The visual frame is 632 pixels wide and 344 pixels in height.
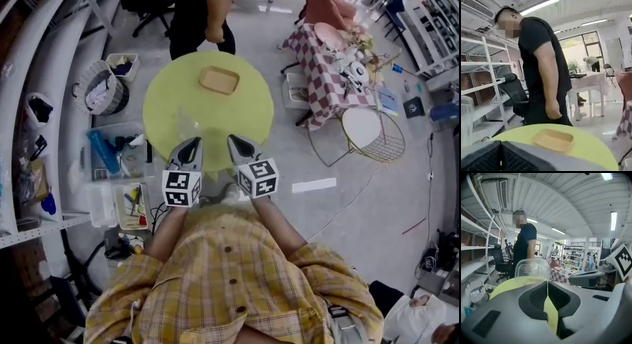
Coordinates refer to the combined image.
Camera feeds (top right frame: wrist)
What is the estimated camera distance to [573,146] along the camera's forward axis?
1.422ft

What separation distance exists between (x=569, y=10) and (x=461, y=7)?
12.000 feet

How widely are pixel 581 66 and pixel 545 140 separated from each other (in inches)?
232.25

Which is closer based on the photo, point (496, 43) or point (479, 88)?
point (479, 88)

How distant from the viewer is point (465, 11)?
4.368ft

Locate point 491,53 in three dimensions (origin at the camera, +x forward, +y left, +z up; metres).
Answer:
(2.523, 1.440, 0.941)

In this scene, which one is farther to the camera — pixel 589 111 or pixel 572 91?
pixel 589 111

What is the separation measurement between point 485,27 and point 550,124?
3.004 meters

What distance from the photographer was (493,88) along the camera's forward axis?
265.0 centimetres

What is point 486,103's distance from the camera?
201.1 cm

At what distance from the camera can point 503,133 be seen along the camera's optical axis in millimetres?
570

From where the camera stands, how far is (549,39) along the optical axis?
60.2cm

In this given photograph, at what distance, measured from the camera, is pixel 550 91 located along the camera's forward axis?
61.4 cm

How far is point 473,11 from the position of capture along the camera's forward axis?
1562 millimetres

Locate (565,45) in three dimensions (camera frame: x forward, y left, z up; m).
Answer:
(5.850, -1.091, 2.123)

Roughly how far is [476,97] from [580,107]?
2.502m

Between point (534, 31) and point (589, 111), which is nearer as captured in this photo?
point (534, 31)
